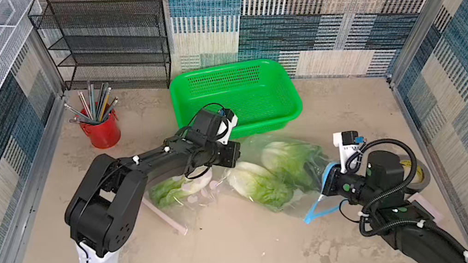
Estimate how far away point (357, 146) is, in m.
0.764
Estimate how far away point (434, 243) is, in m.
0.554
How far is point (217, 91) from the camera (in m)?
1.184
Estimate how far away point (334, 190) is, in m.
0.765
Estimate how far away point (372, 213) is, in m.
0.669
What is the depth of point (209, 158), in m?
0.828
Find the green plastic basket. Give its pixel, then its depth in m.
(257, 94), 1.190 m
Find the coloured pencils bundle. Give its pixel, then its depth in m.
(102, 109), 1.023 m
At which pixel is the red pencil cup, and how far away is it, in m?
(105, 134), 1.060 m
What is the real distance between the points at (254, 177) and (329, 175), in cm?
22.1
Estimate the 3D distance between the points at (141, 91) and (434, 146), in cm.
95.1
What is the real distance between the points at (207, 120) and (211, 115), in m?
0.015
